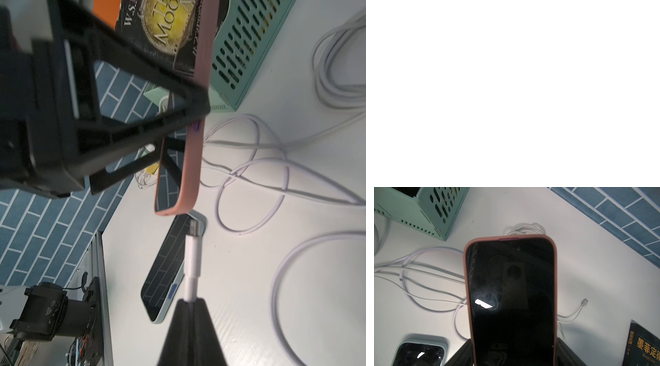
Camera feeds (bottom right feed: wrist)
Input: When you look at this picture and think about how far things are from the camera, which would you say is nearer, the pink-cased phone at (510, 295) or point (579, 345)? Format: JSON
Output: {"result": "pink-cased phone at (510, 295)"}
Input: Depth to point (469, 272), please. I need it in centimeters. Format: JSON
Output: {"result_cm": 7.5}
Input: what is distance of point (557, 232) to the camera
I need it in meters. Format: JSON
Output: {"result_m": 0.290}
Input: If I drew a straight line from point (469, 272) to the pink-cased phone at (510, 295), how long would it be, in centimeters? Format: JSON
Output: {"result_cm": 3.5}
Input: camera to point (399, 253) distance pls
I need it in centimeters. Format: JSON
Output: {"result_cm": 18.4}
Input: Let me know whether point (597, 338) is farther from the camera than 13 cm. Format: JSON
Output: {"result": true}
